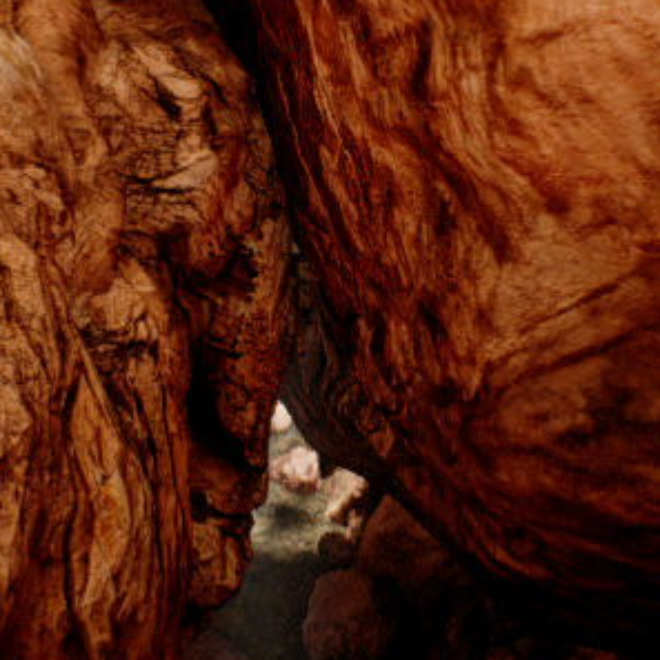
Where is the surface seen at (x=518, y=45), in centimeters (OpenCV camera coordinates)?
(232, -350, 826)

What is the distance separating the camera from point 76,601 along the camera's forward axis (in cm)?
781

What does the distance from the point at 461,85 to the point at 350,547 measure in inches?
1106

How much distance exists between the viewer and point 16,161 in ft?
30.5

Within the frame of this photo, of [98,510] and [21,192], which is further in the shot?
[21,192]

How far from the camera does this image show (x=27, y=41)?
10.4m

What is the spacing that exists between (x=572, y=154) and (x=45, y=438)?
697 centimetres

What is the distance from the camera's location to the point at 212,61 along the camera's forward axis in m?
14.3

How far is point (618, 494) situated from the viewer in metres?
11.3

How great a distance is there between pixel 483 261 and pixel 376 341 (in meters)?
4.39

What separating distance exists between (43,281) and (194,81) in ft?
21.3

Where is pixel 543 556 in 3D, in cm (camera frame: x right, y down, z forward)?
(387, 398, 1364)

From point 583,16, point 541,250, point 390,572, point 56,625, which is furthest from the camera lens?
point 390,572

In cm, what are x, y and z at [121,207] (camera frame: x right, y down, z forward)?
(-334, -201, 1122)

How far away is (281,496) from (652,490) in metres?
28.7

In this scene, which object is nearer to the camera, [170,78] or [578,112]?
[578,112]

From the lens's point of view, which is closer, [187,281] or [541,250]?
[541,250]

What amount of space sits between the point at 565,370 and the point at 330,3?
6729 mm

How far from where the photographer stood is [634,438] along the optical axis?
10.7m

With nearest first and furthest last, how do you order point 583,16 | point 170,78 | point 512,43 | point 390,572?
point 583,16
point 512,43
point 170,78
point 390,572

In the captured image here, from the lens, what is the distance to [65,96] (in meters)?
10.5

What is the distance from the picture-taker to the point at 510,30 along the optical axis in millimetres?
8291

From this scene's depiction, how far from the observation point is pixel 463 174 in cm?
1012
